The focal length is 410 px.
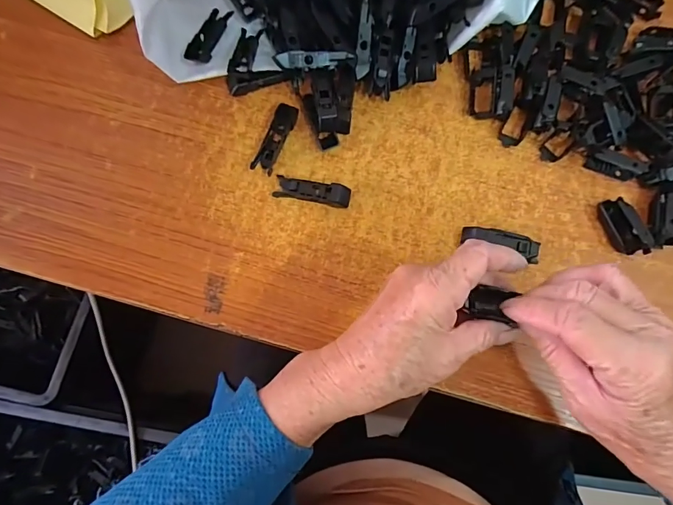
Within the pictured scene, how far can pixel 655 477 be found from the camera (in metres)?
0.222

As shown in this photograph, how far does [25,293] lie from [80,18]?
477mm

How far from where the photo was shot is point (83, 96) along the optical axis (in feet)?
1.239

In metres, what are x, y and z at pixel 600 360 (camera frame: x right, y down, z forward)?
(0.138, 0.056, 0.211)

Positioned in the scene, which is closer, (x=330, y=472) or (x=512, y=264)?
(x=512, y=264)

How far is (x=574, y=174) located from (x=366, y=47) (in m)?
0.223

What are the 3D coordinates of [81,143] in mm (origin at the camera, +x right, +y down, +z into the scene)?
(-231, -99, 368)

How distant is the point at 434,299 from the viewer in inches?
9.05

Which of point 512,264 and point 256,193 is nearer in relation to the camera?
point 512,264

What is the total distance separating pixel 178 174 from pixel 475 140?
0.276m

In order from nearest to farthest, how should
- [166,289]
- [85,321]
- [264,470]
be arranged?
1. [264,470]
2. [166,289]
3. [85,321]

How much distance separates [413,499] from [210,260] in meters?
0.261

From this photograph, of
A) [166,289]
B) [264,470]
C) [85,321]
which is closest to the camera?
[264,470]

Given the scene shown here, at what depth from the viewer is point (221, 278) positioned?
353 millimetres

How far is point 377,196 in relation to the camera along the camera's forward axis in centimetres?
37.0

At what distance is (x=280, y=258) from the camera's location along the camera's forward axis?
1.179 feet

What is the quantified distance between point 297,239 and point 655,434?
0.894 feet

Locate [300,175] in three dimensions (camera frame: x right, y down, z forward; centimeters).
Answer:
(-3.3, -7.0, 37.1)

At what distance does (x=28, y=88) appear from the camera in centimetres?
37.5

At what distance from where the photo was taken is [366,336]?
24.5 centimetres

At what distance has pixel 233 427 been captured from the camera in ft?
0.799

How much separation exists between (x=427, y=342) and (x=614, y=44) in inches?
13.87

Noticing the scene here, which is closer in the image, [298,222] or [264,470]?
[264,470]
